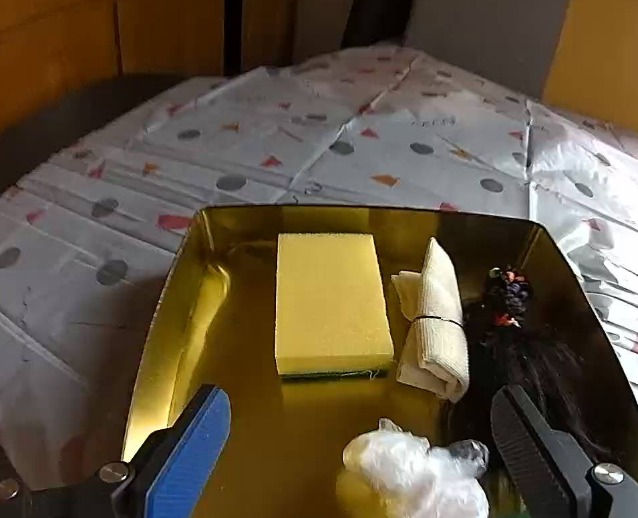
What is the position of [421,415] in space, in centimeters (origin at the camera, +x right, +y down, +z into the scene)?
(6.1, 9.5, 23.1)

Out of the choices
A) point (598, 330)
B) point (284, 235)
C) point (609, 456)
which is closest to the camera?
point (609, 456)

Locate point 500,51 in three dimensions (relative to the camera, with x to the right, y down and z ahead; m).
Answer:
(0.418, -0.501, 0.818)

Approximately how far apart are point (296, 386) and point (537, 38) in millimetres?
942

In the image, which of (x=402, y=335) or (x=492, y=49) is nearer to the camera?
(x=402, y=335)

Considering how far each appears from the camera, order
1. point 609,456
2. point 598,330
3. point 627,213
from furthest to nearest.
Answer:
1. point 627,213
2. point 598,330
3. point 609,456

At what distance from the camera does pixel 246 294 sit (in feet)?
0.980

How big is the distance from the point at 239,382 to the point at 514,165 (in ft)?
1.389

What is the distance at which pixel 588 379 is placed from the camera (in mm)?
208

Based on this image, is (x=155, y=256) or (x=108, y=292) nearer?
(x=108, y=292)

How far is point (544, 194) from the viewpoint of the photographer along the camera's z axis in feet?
1.395

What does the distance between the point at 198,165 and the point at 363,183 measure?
181mm

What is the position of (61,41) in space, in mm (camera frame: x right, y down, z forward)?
(-521, -430, 612)

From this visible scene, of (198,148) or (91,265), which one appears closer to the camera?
(91,265)

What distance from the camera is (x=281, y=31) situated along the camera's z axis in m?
1.245

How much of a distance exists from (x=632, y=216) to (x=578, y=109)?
1.564 feet

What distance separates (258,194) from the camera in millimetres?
392

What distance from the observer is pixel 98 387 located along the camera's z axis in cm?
23.2

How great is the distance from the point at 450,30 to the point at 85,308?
38.02 inches

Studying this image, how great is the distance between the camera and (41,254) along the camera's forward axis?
0.321 metres

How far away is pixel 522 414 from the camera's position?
8.9 cm

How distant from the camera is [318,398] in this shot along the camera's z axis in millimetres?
239

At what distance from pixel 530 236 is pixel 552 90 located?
72.4 cm
